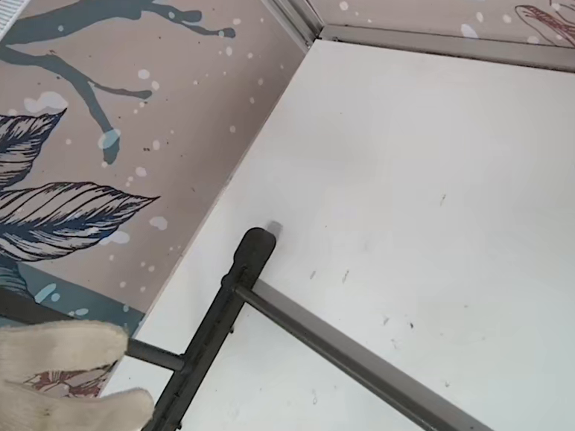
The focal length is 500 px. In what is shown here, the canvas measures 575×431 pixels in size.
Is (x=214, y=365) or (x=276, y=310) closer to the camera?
(x=276, y=310)

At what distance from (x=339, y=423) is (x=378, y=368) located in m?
0.06

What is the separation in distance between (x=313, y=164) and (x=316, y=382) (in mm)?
233

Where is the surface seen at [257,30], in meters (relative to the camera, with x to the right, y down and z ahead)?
(-0.043, -0.251, 0.709)

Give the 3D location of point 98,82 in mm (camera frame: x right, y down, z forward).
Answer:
(-226, -151, 597)

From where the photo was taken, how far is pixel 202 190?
73.5 cm

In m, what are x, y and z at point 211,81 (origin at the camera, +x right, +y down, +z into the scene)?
(-0.105, -0.176, 0.689)

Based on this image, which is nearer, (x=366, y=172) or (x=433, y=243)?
(x=433, y=243)

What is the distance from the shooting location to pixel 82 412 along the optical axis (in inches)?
11.62

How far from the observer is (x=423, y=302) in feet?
1.46

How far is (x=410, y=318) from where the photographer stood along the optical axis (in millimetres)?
446

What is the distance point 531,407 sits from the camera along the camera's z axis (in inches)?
14.34

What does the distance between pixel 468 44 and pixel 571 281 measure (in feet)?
0.92

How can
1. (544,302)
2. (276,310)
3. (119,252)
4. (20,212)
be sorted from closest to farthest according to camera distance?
(544,302), (276,310), (20,212), (119,252)

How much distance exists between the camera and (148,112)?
0.65 metres

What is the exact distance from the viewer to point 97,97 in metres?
0.60

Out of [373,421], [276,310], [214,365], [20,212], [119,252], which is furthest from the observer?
[119,252]

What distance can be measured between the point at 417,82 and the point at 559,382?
0.32 meters

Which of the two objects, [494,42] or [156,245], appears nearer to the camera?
[494,42]

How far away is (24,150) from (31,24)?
13.1cm

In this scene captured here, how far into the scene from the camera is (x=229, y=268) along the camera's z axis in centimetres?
60.4

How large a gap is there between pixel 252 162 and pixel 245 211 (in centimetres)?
6.8

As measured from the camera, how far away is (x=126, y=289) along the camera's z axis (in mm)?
710
